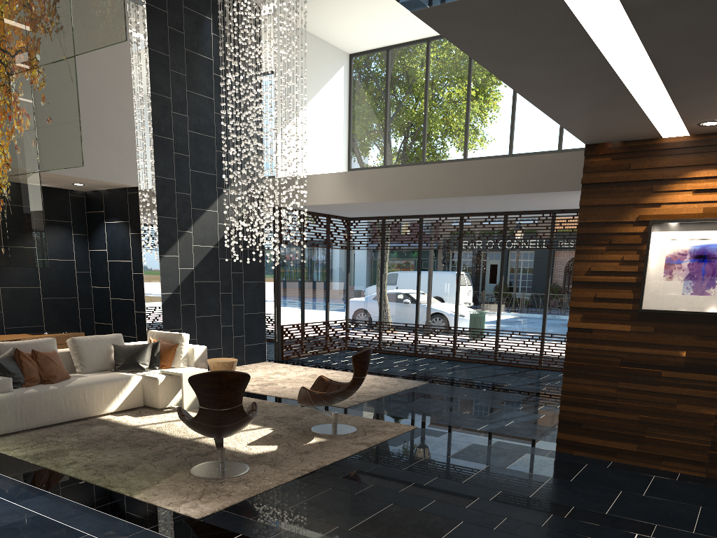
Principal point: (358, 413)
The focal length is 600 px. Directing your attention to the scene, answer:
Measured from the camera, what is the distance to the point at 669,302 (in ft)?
16.8

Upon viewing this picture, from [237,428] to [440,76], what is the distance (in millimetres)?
9301

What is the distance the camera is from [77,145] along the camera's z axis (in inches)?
135

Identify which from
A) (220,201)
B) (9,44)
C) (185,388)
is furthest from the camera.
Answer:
(220,201)

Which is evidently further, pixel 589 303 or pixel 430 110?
pixel 430 110

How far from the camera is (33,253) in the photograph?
12.7 feet

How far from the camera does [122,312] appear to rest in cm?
928

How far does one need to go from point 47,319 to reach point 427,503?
23.6 ft

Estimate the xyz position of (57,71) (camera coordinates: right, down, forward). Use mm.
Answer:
(-1698, -1936, 3410)

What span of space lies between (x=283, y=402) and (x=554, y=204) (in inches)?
217

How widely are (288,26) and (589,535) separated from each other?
786 centimetres

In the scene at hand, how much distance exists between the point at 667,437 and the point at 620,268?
1.55m

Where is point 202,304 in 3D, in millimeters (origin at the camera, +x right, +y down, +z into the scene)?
(-2552, -1789, 9847)

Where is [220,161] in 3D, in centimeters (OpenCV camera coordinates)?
(-223, -408, 975)

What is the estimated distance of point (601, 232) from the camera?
5343mm

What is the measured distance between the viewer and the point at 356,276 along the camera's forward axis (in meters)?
13.0

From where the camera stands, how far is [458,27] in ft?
9.33

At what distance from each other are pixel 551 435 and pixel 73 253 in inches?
295

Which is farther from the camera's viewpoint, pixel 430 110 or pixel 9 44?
pixel 430 110

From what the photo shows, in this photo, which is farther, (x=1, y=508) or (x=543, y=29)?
(x=1, y=508)

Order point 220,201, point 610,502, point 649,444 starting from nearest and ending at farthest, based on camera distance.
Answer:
1. point 610,502
2. point 649,444
3. point 220,201

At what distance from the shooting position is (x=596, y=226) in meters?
5.36

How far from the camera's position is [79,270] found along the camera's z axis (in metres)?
9.37
